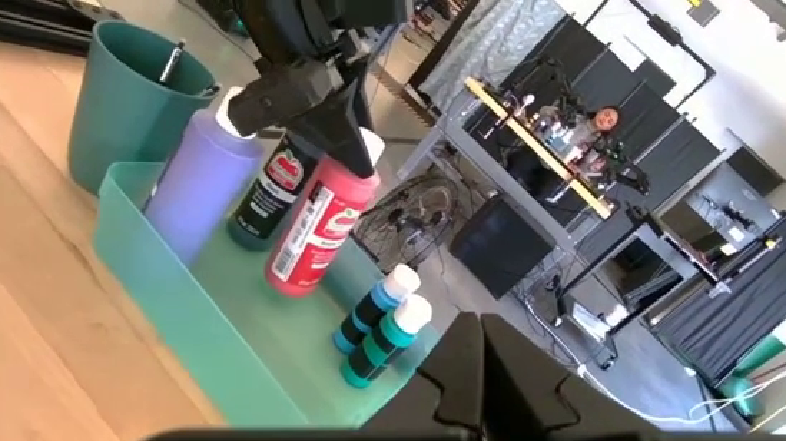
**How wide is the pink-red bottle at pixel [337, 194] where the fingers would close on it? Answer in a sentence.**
The pink-red bottle at pixel [337, 194] measures 1.8in across.

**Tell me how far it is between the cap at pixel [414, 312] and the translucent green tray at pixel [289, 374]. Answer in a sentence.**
The direct distance between the cap at pixel [414, 312] and the translucent green tray at pixel [289, 374] works out to 4.5in.

